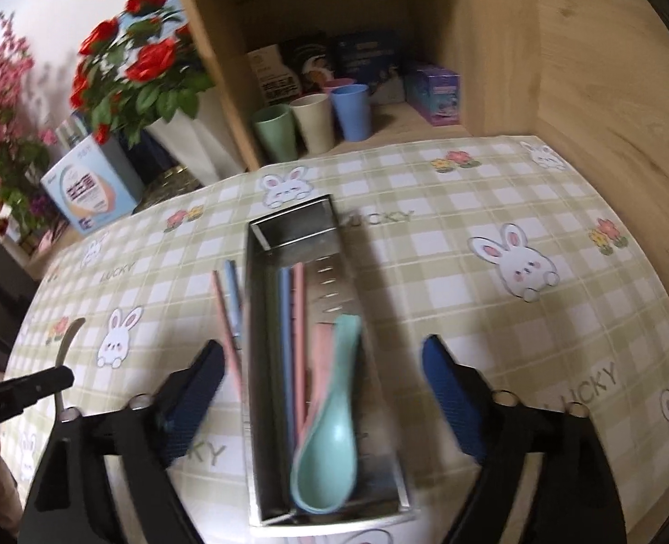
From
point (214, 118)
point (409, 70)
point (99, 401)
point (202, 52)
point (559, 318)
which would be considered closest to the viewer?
point (559, 318)

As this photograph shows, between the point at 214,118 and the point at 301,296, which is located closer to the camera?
the point at 301,296

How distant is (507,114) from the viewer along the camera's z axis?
38.2 centimetres

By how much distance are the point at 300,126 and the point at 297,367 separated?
414mm

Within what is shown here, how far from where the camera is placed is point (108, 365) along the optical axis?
252mm

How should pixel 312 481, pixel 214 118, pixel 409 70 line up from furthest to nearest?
1. pixel 409 70
2. pixel 214 118
3. pixel 312 481

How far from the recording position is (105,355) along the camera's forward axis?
26.3 centimetres

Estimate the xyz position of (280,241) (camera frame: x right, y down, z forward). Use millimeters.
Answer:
(-60, -34, 313)

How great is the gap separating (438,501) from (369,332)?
0.132 m

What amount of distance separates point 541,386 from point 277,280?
262 mm

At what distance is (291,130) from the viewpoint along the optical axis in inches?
17.74

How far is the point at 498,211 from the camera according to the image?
290mm

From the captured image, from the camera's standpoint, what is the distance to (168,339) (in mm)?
264

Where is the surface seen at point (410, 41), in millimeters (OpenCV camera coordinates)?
(196, -563, 507)

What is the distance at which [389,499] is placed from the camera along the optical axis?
0.140 meters

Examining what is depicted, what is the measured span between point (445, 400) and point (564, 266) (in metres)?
0.248

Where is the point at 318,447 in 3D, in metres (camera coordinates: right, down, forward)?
(-0.009, 0.113, 0.158)

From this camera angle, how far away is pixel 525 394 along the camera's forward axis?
0.166 m

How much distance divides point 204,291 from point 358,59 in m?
0.604

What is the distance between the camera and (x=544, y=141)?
38.0cm

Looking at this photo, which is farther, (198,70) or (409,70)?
(409,70)

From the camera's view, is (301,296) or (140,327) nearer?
(301,296)

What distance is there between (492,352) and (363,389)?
0.107 metres
